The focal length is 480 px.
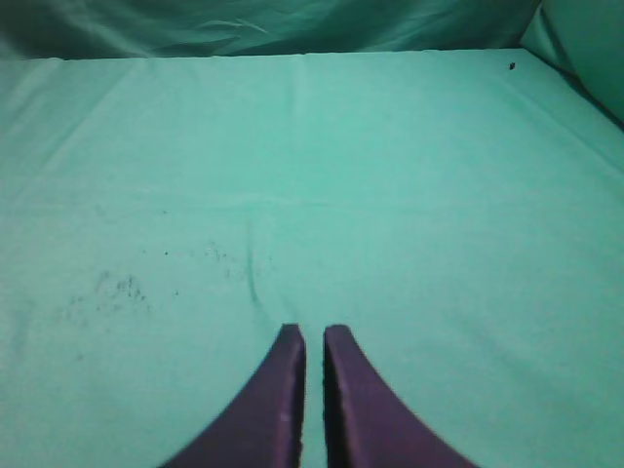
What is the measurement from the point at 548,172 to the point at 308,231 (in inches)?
8.33

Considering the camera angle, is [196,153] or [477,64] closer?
[196,153]

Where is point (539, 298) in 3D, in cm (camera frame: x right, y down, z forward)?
(14.0, 5.1, 29.9)

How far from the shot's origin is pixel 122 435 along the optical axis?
244mm

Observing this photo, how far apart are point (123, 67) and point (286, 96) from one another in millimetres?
254

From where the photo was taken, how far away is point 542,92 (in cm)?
52.0

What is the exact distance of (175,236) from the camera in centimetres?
36.5

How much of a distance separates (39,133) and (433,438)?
550 millimetres

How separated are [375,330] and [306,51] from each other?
50.4cm

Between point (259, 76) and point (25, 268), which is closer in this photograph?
point (25, 268)

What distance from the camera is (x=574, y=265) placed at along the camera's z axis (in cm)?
31.9

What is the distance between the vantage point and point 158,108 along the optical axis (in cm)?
54.6

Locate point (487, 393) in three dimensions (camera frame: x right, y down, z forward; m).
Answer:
(0.091, 0.092, 0.252)

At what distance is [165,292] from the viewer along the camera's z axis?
0.32 meters

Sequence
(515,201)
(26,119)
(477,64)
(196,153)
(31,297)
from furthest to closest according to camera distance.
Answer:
(477,64)
(26,119)
(196,153)
(515,201)
(31,297)

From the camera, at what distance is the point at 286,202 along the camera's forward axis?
1.290 ft

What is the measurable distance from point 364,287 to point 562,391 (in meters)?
0.12

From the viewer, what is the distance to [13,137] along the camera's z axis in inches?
19.89

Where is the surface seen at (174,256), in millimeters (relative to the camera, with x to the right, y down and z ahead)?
(-102, 29, 348)

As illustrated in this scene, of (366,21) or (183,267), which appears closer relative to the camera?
(183,267)

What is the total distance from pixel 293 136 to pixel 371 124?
0.266ft

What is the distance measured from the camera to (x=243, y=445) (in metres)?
0.07

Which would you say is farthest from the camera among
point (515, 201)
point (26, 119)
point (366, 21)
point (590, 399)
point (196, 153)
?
point (366, 21)
